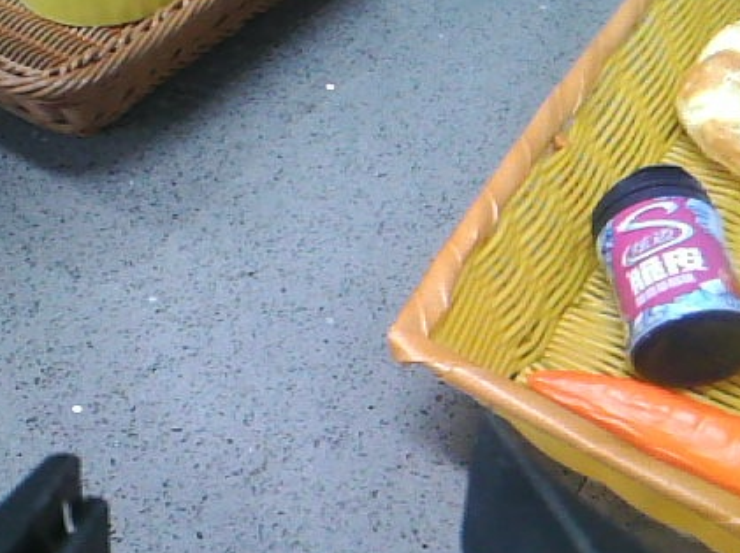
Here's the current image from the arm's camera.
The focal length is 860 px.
(1) How long is the small jar at (696, 332) at its longest point in cm?
Solution: approx. 9 cm
(2) Let me check the distance from the small jar at (696, 332) to the yellow basket at (512, 301). Answer in cm.
Solution: approx. 6 cm
